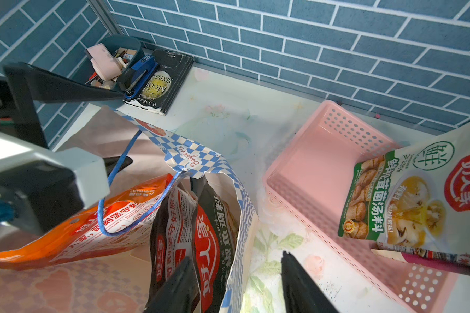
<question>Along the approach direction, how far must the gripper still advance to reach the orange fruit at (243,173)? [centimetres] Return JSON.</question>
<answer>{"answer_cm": null}</answer>
<question>Figure out whether the white-green packet at (414,195) lies left or right of the hand. Return JSON.</question>
<answer>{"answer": "right"}</answer>
